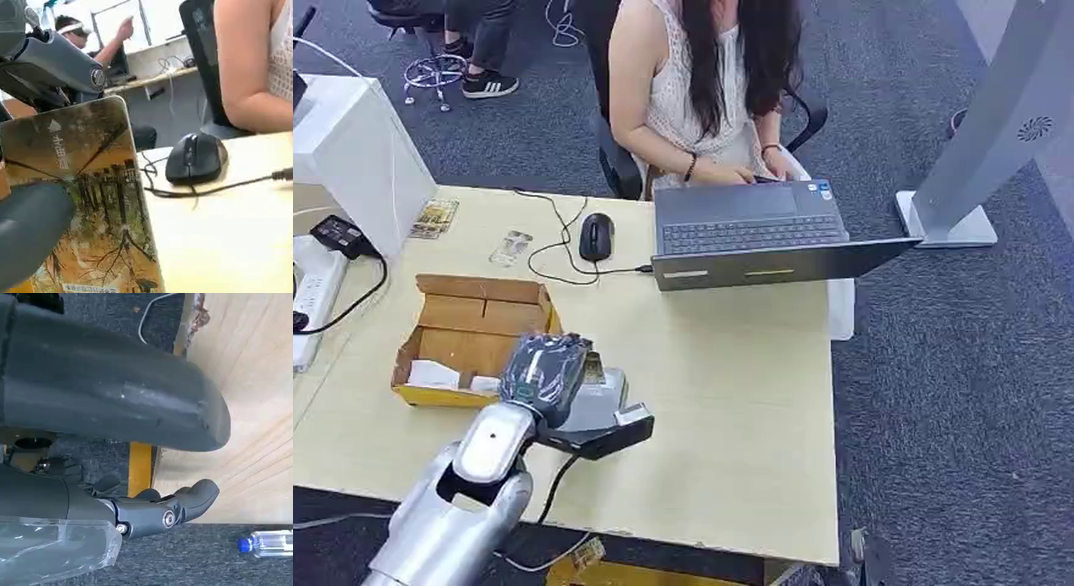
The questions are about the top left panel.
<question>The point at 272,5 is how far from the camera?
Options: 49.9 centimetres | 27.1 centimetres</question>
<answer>49.9 centimetres</answer>
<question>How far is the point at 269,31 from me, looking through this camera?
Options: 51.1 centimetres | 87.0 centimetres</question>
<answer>51.1 centimetres</answer>
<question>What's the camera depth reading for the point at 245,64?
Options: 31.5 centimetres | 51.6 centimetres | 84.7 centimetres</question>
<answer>51.6 centimetres</answer>
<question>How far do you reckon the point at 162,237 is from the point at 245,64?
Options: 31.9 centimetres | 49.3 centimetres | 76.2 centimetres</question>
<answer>31.9 centimetres</answer>
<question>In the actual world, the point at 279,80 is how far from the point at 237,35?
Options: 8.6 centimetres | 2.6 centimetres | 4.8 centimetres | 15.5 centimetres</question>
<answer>8.6 centimetres</answer>
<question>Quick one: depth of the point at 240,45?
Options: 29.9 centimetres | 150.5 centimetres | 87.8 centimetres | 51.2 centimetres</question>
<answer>51.2 centimetres</answer>
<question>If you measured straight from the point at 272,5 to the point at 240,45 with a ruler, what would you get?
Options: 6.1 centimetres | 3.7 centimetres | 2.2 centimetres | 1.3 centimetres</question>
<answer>6.1 centimetres</answer>
